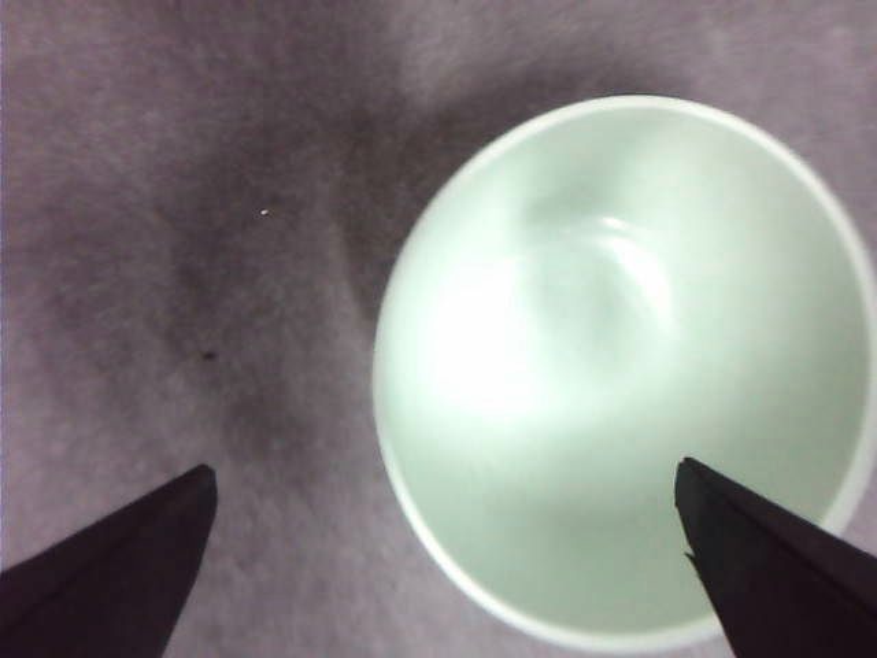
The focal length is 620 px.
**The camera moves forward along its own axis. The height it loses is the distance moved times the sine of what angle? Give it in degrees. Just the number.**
81

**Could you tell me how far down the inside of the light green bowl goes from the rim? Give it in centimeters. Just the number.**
5.1

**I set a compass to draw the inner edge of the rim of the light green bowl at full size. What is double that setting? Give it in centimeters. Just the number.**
13.0

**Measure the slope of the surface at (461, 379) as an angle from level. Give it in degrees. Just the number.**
28

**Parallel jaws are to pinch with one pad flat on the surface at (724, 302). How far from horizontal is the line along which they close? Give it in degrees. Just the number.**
37

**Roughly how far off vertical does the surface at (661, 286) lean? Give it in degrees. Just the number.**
60

